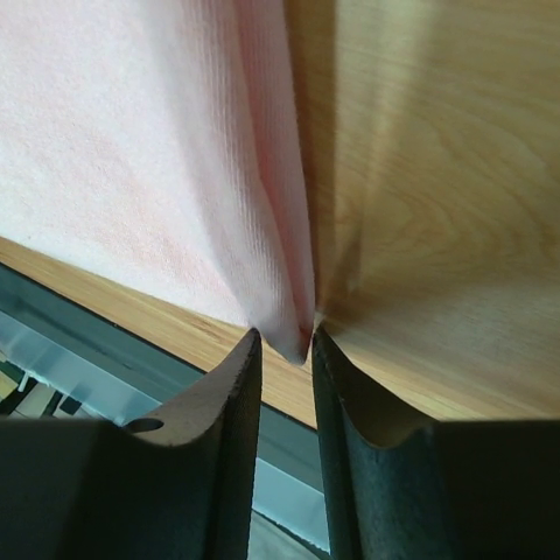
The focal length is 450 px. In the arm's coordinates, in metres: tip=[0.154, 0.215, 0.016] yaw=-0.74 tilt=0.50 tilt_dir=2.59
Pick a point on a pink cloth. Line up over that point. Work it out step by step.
Pink cloth: at (116, 134)
Spot straight below the gripper: (287, 339)
Offset right in the image ≈ -0.049 m
Offset up in the image ≈ 0.062 m
Image right, in the arm's axes = (cos(yaw), sin(yaw)) = (cos(-0.74), sin(-0.74)) = (0.738, -0.674)
Image up, in the arm's axes = (-sin(yaw), cos(yaw)) = (0.674, 0.738)
Move = offset right * image right + offset up * image up = -0.049 * (0.738, -0.674) + 0.062 * (0.674, 0.738) = (0.006, 0.079) m
Goal = tip + move = (0.154, 0.215) + (0.006, 0.079) = (0.160, 0.294) m
Length of the move = sqrt(0.006^2 + 0.079^2) = 0.079 m
Lined up already (within 0.02 m)? 0.079 >= 0.02, so no
